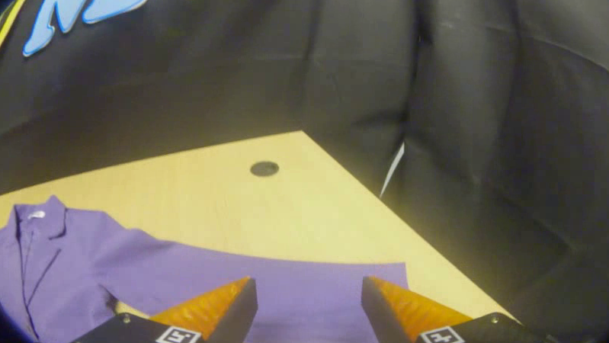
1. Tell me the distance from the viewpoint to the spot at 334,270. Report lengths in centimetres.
The camera sees the spot at 334,270 at a depth of 24.3 centimetres.
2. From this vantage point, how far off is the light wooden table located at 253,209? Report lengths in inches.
The light wooden table located at 253,209 sits 13.3 inches from the camera.
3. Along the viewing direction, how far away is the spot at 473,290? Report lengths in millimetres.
The distance from the camera to the spot at 473,290 is 198 millimetres.
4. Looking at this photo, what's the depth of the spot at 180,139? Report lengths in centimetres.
The camera is separated from the spot at 180,139 by 51.2 centimetres.
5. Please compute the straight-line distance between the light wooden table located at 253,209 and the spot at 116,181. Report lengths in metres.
The Euclidean distance from the light wooden table located at 253,209 to the spot at 116,181 measures 0.315 metres.
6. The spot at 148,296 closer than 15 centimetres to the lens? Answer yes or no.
no
